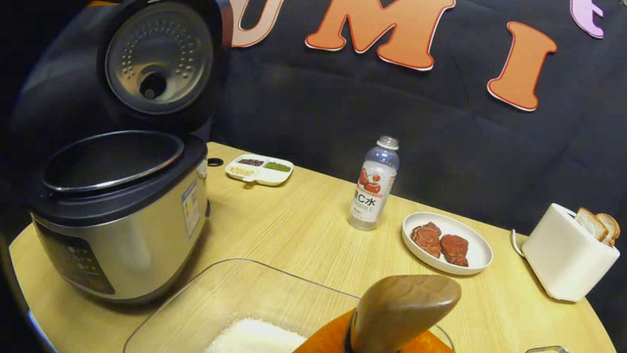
distance from camera to the wooden spoon @ x=403, y=312, in millimetres?
Answer: 66
Now determine: the bottle @ x=373, y=185 or point x=279, y=169, which is farther from the camera?
Answer: point x=279, y=169
Where along the depth axis is the small divided dish @ x=259, y=168, counting from the camera, in millimetres?
Answer: 659
Work out how far point x=430, y=164 is from the camera's viewpoint. Answer in millimetres.
Answer: 671
What's the depth of point x=232, y=183 in this frame, in millimetres?
Answer: 595
